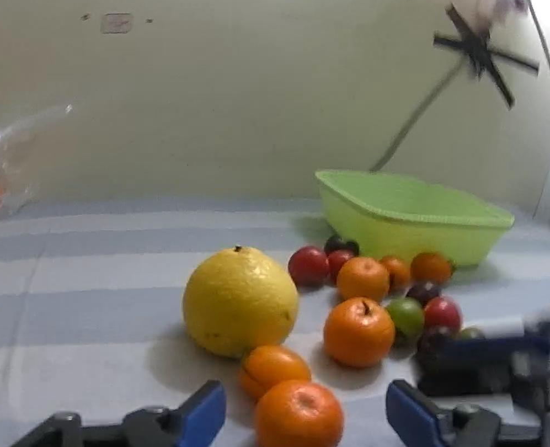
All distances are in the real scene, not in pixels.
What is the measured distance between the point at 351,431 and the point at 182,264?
20.5 cm

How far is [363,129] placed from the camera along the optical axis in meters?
0.55

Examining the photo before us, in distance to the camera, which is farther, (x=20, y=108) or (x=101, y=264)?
(x=20, y=108)

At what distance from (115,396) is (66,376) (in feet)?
0.12

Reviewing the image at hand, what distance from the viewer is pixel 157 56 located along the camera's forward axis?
44.5cm

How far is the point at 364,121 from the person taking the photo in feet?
1.79

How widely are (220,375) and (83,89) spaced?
15.12 inches

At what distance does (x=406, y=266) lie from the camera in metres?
0.33

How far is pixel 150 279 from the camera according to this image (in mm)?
309

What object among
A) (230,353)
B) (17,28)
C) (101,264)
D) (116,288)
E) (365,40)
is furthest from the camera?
(365,40)

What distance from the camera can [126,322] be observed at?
0.25 m

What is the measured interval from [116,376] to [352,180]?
1.142 ft

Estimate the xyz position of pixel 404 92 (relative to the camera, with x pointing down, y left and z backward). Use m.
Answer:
(-0.191, -0.177, -0.542)

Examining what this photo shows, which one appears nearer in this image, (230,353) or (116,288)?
(230,353)

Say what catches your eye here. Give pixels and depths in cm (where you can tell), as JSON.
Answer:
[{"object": "green basket", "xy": [414, 216]}, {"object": "striped bench", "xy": [27, 312], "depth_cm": 25.0}, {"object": "big yellow citrus", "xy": [240, 301], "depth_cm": 20.4}]

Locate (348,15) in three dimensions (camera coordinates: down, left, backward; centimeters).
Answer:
(-27.5, -8.7, -48.1)

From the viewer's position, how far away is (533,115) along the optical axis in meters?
0.61

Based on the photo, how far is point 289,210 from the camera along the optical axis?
508 mm
